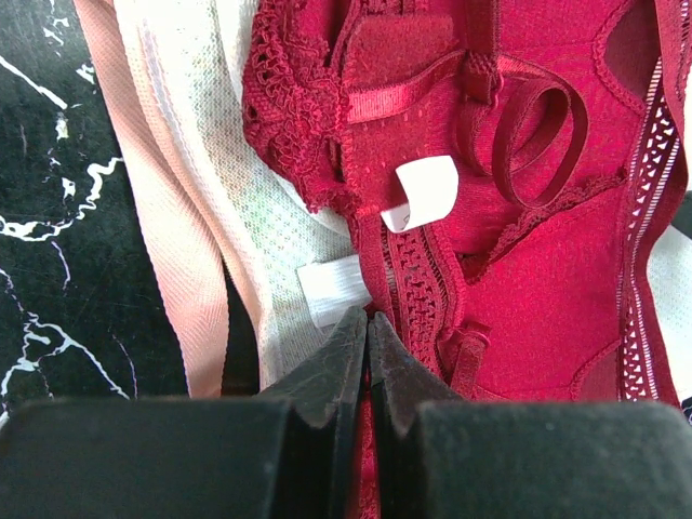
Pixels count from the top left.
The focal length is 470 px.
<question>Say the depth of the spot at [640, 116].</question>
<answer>Approximately 14.5 centimetres.</answer>
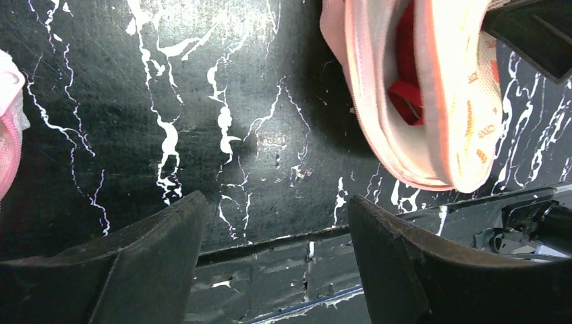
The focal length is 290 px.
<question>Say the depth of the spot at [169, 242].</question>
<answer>Approximately 10.2 centimetres.</answer>
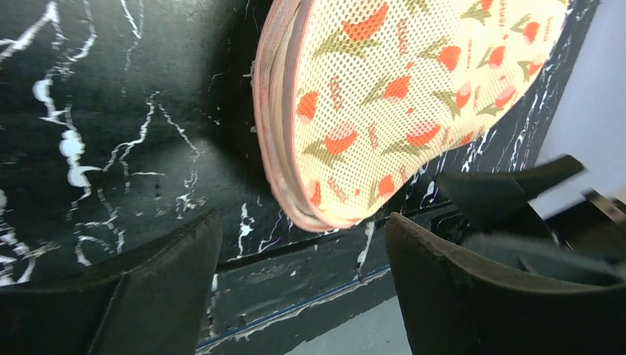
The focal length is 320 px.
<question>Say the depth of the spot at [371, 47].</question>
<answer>Approximately 17.6 centimetres.</answer>
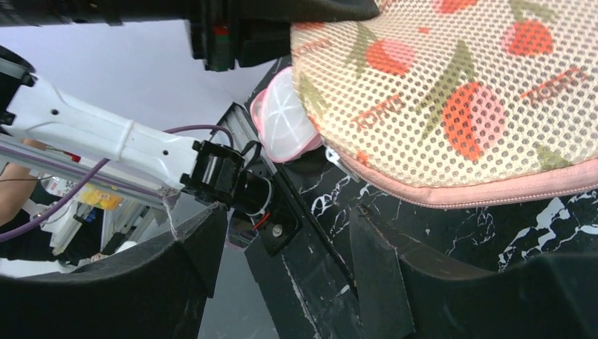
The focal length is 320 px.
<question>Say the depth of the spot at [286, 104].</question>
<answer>Approximately 49.3 centimetres.</answer>
